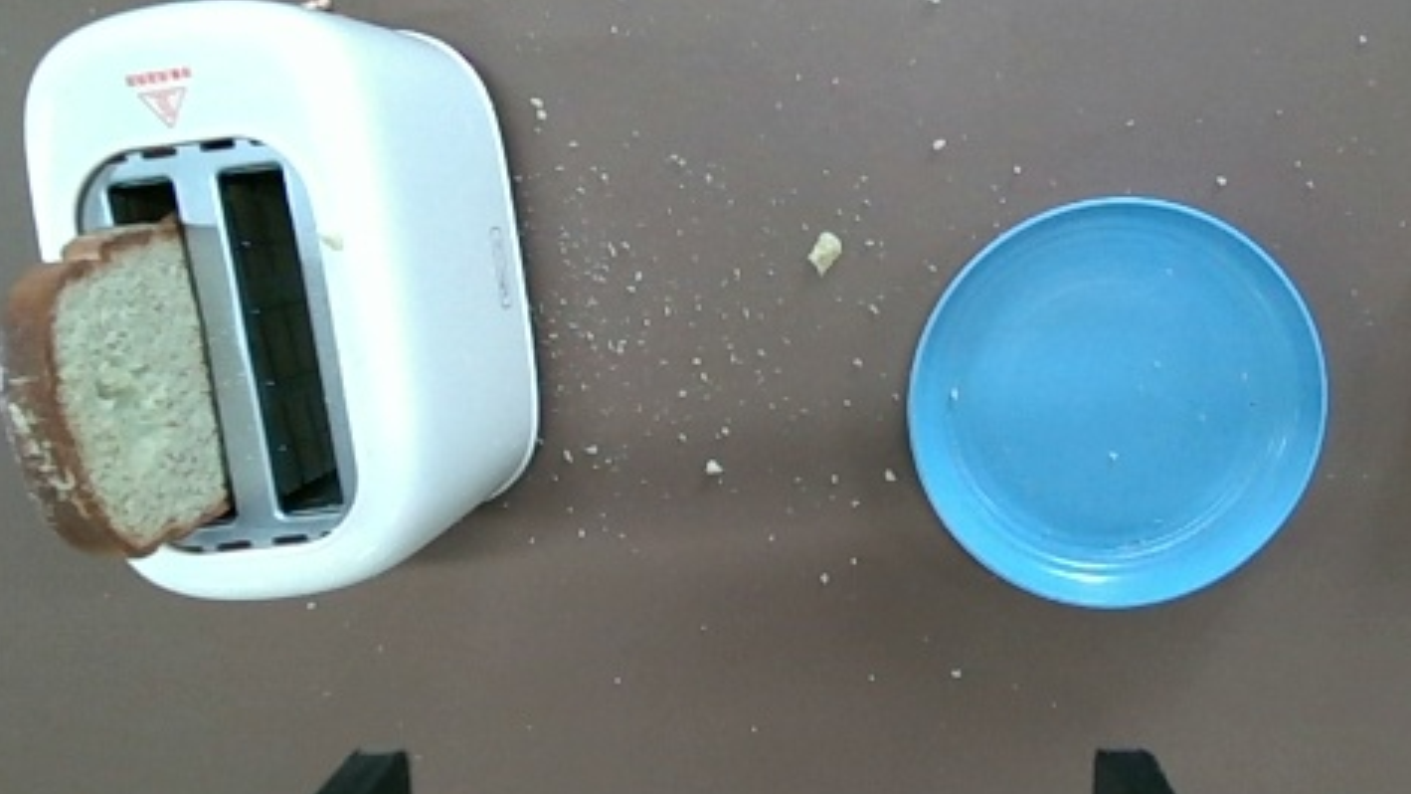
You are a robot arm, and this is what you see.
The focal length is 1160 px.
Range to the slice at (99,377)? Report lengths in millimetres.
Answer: ~368mm
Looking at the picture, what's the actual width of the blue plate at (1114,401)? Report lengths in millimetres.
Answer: ~198mm
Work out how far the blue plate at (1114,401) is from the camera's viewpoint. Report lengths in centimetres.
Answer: ~56.3cm
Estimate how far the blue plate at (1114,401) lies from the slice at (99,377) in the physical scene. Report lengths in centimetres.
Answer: ~42.1cm
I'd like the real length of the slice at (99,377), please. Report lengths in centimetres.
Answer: ~10.7cm
